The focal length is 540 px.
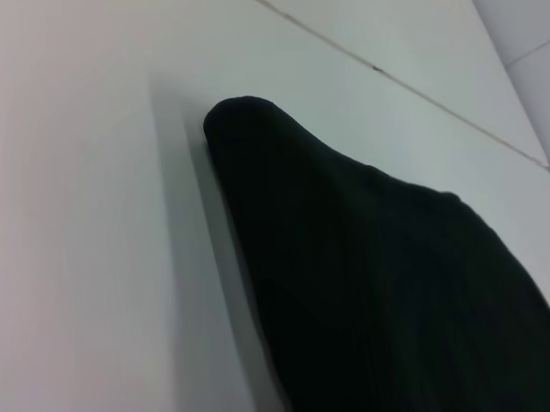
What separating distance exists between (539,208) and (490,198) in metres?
0.16

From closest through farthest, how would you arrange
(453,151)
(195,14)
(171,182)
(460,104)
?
1. (171,182)
2. (195,14)
3. (453,151)
4. (460,104)

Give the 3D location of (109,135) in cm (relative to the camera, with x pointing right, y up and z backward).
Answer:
(-6.3, 2.7, -20.9)

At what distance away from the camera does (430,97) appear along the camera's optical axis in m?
0.53

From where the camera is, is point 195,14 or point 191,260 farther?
point 195,14

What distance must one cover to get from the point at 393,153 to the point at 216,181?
20.1cm

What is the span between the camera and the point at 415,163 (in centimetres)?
43.2

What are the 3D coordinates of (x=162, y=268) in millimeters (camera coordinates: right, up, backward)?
(-41, -23, -199)

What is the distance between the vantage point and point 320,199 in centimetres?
22.7

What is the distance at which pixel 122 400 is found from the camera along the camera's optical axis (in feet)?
0.54

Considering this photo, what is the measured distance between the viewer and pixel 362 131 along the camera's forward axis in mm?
383

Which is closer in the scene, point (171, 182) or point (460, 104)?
point (171, 182)

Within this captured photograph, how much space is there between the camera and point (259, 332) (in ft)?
0.73

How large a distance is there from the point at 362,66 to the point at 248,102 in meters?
0.22

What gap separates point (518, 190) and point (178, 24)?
47.9cm

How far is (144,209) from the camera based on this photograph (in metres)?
0.21

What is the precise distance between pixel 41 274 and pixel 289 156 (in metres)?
0.11

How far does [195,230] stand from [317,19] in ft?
0.82

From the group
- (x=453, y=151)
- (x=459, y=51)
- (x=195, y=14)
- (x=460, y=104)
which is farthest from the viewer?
(x=459, y=51)

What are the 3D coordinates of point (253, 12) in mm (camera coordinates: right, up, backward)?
(-13, 120, -340)

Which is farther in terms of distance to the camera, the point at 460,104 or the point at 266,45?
the point at 460,104

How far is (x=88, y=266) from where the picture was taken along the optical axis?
0.18m

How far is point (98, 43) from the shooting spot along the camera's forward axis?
22.8 centimetres
